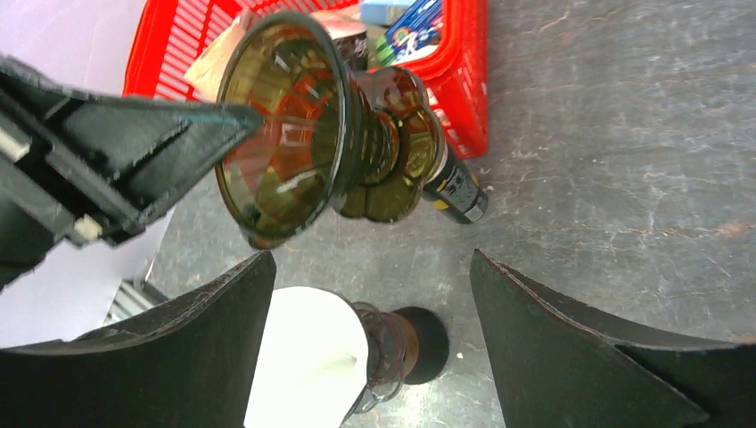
Q1. The white filter: left or right of the hand?
A1. left

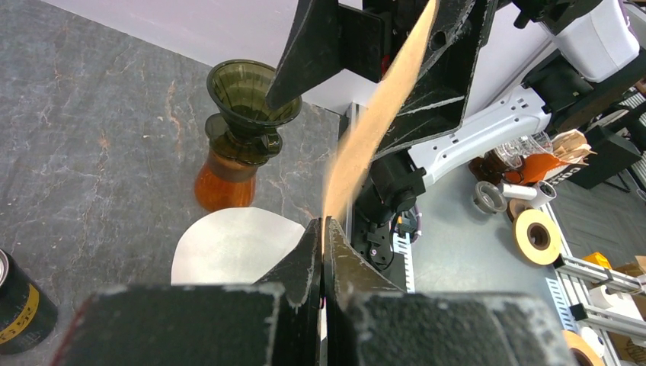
Q2. The black can: left or right of the hand?
A2. left

